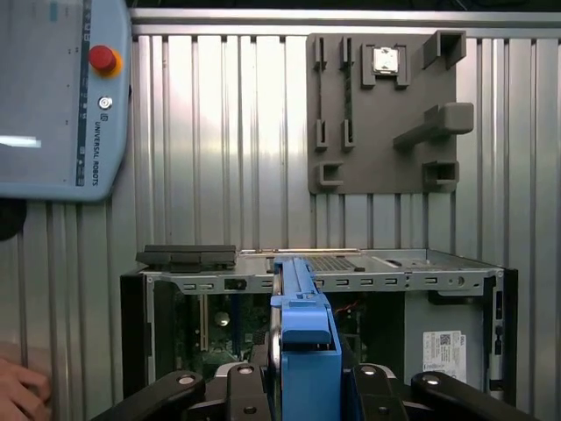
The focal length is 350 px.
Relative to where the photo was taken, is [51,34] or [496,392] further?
[51,34]

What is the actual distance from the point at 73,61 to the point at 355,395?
50.0cm

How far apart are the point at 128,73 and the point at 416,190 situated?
1.352 feet

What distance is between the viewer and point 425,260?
47.2cm

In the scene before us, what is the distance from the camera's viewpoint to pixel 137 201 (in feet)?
1.544

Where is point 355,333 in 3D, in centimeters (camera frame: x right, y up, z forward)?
(9.9, -15.7, 45.5)

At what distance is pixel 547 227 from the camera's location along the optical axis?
1.622 feet

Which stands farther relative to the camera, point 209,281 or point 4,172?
point 4,172

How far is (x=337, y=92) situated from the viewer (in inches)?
18.51

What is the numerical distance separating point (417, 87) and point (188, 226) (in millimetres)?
369

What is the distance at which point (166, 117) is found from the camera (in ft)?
1.541

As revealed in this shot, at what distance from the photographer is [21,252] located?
0.465 metres

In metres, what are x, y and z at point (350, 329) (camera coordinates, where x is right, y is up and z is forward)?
(0.093, -0.153, 0.460)

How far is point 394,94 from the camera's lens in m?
0.474

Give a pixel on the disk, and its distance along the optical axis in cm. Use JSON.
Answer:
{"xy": [302, 324], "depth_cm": 12.0}

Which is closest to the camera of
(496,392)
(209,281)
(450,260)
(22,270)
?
(209,281)

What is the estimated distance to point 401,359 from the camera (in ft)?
1.101

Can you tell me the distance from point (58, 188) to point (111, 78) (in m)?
0.153
